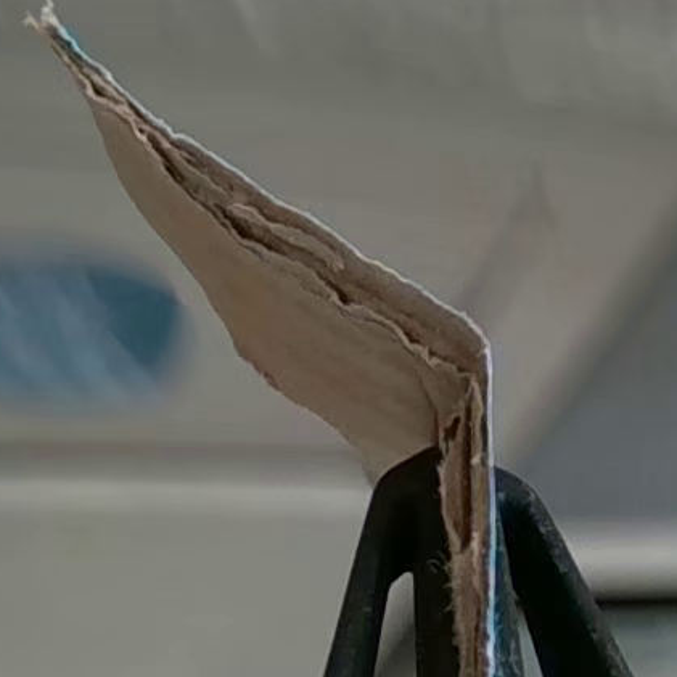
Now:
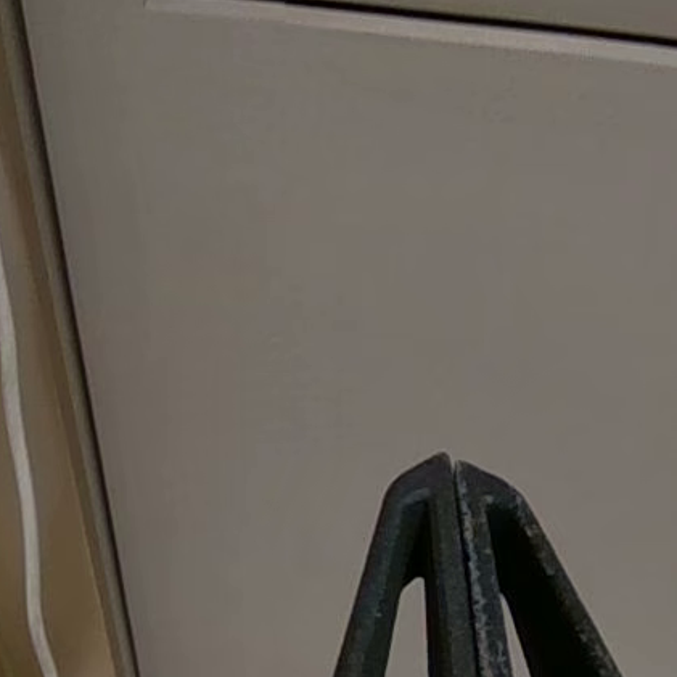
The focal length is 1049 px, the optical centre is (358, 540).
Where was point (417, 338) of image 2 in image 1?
[5, 630]
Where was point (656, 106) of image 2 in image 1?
[185, 514]
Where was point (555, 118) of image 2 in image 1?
[99, 524]
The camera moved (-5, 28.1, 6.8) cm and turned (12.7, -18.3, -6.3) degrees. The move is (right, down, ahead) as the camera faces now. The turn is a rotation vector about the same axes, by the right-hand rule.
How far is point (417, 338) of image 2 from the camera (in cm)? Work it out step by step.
In image 1: (5, 630)
Lens distortion: small
With the camera's turn undone = (5, 630) rotated by (-12.7, 18.3, 6.3) degrees = (326, 841)
Shift in y = 841 - 338 = 503 px
Pixels from centre = 841 - 540 = 301 px
Depth = (focal length · move down - pixels from centre · move ahead) / shift = (1049 · 28.1 - 301 · 6.8) / 503 = (29476.9 - 2046.8) / 503 = 27430.1 / 503 = 54.5 cm
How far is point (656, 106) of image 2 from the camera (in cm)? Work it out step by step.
In image 1: (185, 514)
Lens distortion: small
With the camera's turn undone = (185, 514) rotated by (-12.7, 18.3, 6.3) degrees = (514, 750)
Shift in y = 750 - 106 = 644 px
Pixels from centre = 750 - 540 = 210 px
Depth = (focal length · move down - pixels from centre · move ahead) / shift = (1049 · 28.1 - 210 · 6.8) / 644 = (29476.9 - 1428) / 644 = 28048.9 / 644 = 43.6 cm
